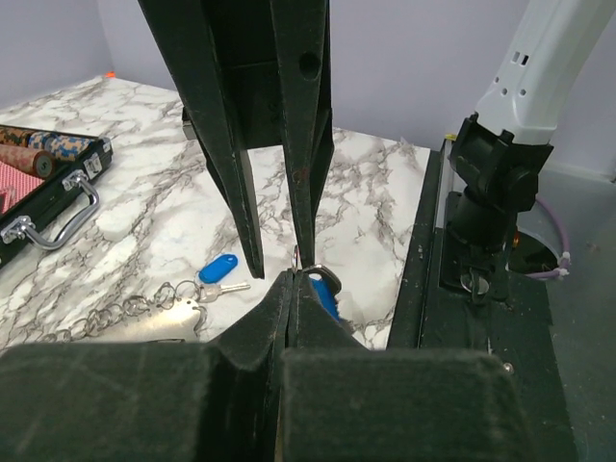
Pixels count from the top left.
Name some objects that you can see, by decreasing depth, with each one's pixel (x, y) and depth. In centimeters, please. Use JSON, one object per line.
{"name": "patterned fabric roll", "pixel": [39, 141], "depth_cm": 48.1}
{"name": "patterned fabric roll", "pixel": [9, 136], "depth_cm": 48.0}
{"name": "patterned fabric roll", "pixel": [63, 147], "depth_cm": 47.9}
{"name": "patterned fabric roll", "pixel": [38, 163], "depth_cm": 45.2}
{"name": "patterned fabric roll", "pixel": [14, 185], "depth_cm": 42.5}
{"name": "black case", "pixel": [45, 203], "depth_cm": 40.9}
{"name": "blue key tag", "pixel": [213, 272], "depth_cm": 38.4}
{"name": "silver key", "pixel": [209, 293], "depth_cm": 36.8}
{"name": "metal chain", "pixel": [166, 295], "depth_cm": 36.0}

